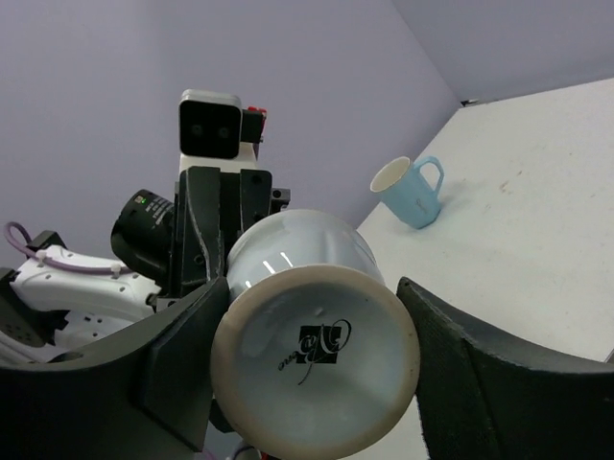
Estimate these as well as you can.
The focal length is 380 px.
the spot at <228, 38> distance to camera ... 0.724 metres.
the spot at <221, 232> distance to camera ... 0.207 metres.
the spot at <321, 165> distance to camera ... 0.839 metres.
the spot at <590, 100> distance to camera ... 0.577 metres.
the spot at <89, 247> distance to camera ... 0.704 metres.
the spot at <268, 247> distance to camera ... 0.146 metres.
